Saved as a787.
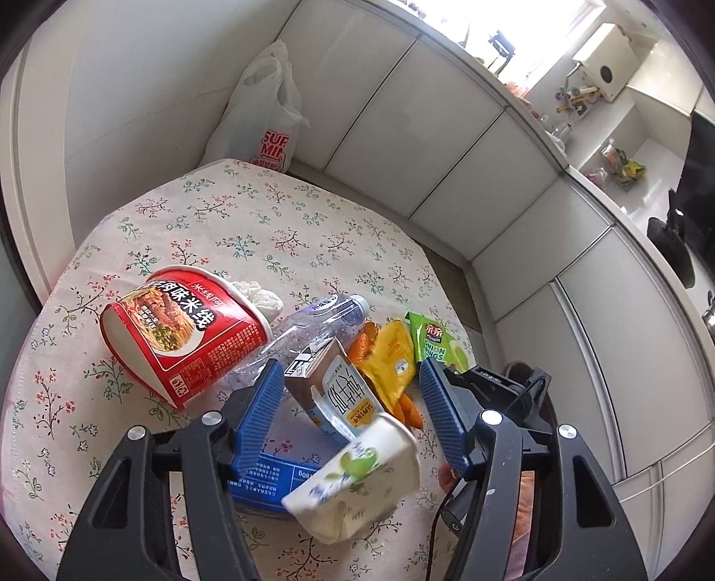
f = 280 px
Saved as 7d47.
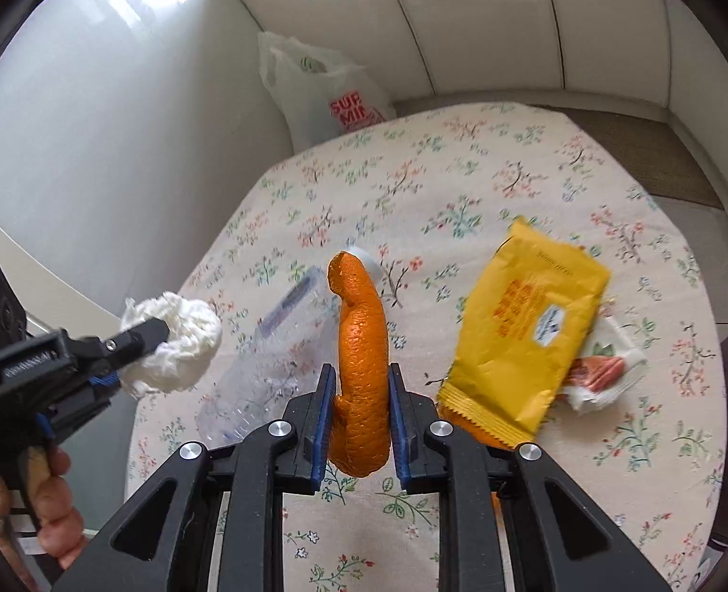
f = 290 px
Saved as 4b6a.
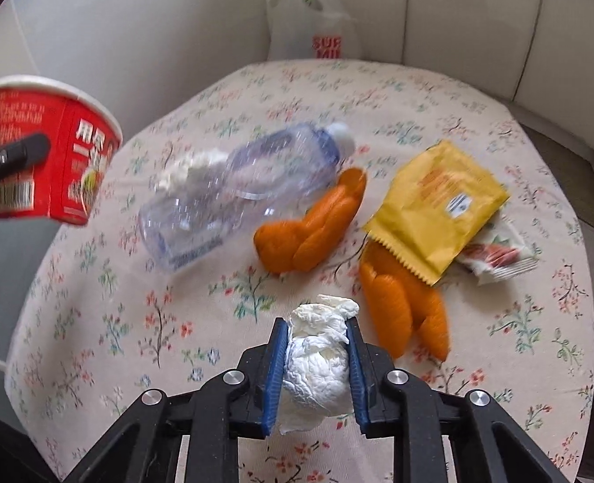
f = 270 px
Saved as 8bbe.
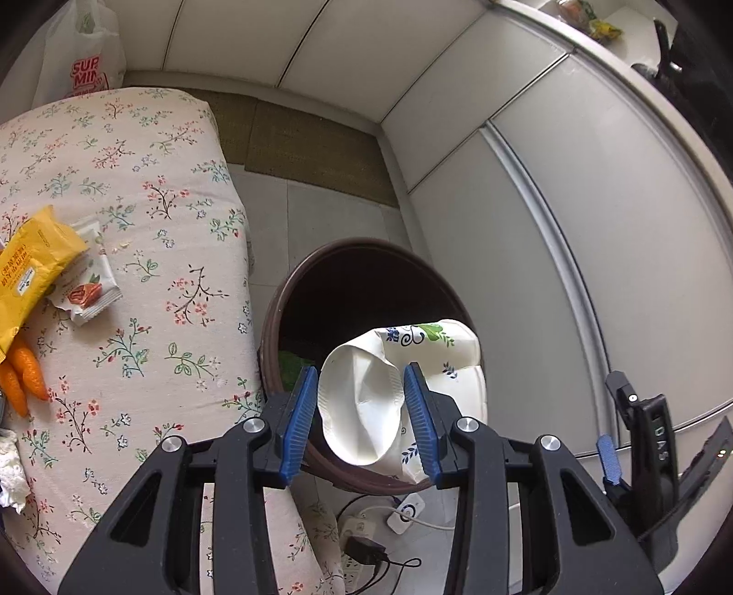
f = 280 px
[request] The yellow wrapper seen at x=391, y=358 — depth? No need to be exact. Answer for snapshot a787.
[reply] 298 millimeters
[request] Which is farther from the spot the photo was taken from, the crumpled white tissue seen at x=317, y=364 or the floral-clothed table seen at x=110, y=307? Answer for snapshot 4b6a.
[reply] the floral-clothed table
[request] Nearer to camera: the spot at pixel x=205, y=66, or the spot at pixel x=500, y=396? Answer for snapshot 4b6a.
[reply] the spot at pixel x=500, y=396
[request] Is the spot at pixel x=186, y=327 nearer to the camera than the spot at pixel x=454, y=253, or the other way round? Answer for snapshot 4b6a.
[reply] the spot at pixel x=454, y=253
